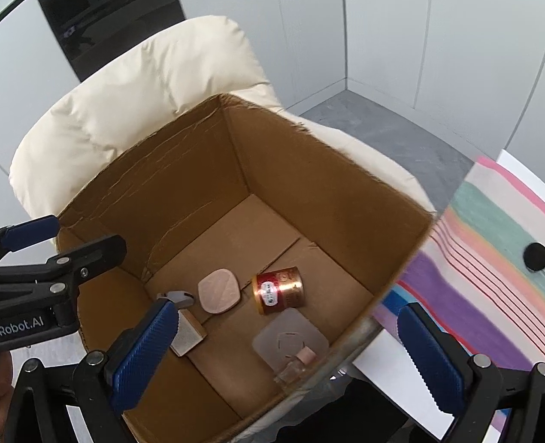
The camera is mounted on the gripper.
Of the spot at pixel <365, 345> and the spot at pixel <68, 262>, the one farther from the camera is the spot at pixel <365, 345>.
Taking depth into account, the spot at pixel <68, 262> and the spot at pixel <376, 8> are one hundred twenty-nine centimetres apart.
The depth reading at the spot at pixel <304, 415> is sixty centimetres.
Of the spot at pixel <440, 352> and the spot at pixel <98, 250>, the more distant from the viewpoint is the spot at pixel <98, 250>.
